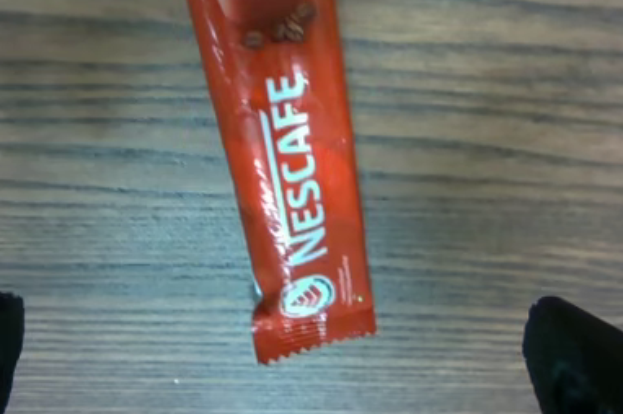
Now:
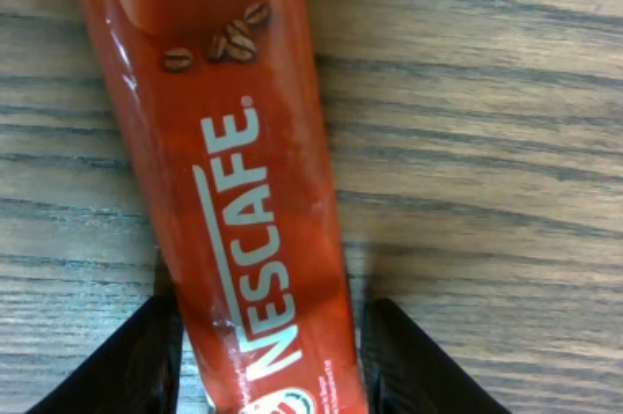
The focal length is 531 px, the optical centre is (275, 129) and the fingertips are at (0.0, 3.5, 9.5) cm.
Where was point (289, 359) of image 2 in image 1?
[318, 253]
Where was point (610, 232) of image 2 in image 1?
[575, 160]
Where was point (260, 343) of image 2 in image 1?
[298, 238]
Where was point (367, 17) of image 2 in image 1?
[394, 12]
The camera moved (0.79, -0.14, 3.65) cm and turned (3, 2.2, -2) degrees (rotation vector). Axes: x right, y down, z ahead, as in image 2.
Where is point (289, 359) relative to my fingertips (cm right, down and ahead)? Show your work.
In image 1: (318, 253)
Lens distortion: small
Corrected for the turn = (318, 253) rotated by (-3, -2.2, 2) degrees = (293, 283)
Parallax in y = 283 - 359 = -76 px
Pixels from centre = 283 - 129 = 154 px
Depth = (focal length * move down - pixels from centre * move ahead) / parallax = (531 * (-0.14) - 154 * 3.65) / (-76) = (-74.34 - 562.1) / (-76) = -636.44 / (-76) = 8.4 cm
Right of the camera = (x - centre x) * depth / focal length = (289 - 275) * 8.4 / 531 = 0.2 cm
Down from the camera = (y - centre y) * depth / focal length = (359 - 129) * 8.4 / 531 = 3.6 cm
Offset = (right, down, depth) - fingertips = (0.2, 3.6, 8.4) - (0.0, 3.5, 9.5) = (0.2, 0.1, -1.1) cm
Would closing now pinch that exact spot? yes
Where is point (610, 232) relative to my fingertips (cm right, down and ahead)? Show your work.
In image 1: (575, 160)
Lens distortion: small
Corrected for the turn = (575, 160) rotated by (-3, -2.2, 2) degrees = (548, 197)
Parallax in x = 548 - 610 = -62 px
Pixels from centre = 548 - 275 = 273 px
Depth = (focal length * move right - pixels from centre * move ahead) / parallax = (531 * 0.79 - 273 * 3.65) / (-62) = (419.49 - 996.45) / (-62) = -576.96 / (-62) = 9.3 cm
Right of the camera = (x - centre x) * depth / focal length = (610 - 275) * 9.3 / 531 = 5.9 cm
Down from the camera = (y - centre y) * depth / focal length = (232 - 129) * 9.3 / 531 = 1.8 cm
Offset = (right, down, depth) - fingertips = (5.9, 1.8, 9.3) - (0.0, 3.5, 9.5) = (5.9, -1.7, -0.2) cm
Would closing now pinch that exact spot? no
